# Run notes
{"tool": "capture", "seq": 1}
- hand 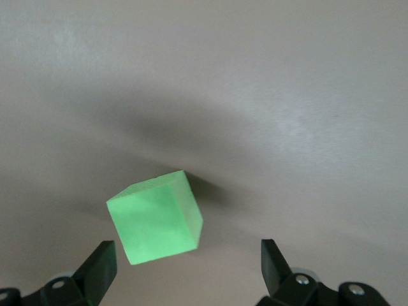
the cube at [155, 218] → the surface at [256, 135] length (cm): 12.2
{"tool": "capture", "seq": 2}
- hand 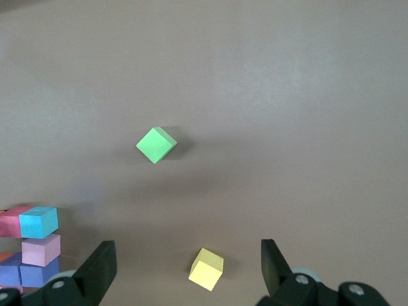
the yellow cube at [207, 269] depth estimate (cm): 59.1
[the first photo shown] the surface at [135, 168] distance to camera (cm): 26.1
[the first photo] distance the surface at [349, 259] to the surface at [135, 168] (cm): 23.9
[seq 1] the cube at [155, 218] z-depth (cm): 19.6
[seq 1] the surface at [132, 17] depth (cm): 24.2
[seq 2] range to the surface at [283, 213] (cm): 60.7
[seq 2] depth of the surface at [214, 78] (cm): 57.1
